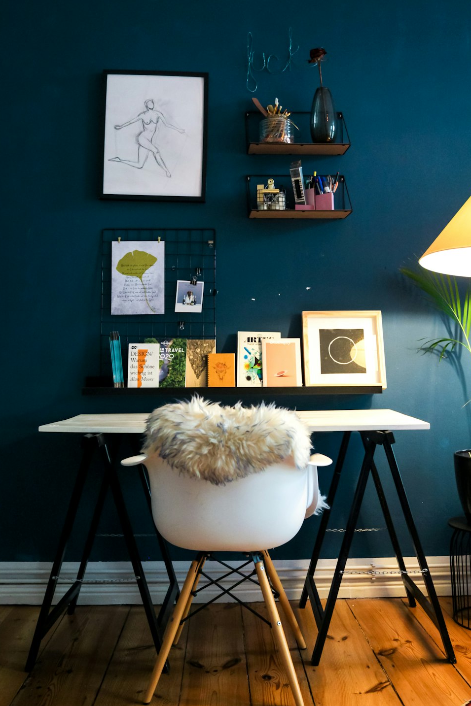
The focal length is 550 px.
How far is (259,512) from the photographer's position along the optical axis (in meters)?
1.48

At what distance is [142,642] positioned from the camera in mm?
1905

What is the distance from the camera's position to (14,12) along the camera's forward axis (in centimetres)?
229

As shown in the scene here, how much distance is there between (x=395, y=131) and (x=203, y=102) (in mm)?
824

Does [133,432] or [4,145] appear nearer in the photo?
[133,432]

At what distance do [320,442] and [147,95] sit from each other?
5.33 feet

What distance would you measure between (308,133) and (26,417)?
168cm

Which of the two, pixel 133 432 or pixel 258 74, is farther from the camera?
pixel 258 74

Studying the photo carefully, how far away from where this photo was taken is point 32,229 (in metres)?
2.27

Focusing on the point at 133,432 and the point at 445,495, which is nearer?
the point at 133,432

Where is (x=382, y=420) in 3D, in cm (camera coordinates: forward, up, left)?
(184, -23, -50)

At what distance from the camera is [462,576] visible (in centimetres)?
225

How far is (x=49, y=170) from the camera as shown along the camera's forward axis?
2.29 metres

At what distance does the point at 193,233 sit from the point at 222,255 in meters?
0.15

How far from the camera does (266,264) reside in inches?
90.7

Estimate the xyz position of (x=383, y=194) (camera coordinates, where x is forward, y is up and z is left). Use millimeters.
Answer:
(2337, 676, -630)

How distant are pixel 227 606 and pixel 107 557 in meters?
0.53

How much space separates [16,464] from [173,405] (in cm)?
111

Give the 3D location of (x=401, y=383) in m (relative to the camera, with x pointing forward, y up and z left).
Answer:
(2.30, -0.13, -0.70)

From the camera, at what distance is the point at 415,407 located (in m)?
2.30

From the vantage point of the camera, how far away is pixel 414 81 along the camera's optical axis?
7.71ft
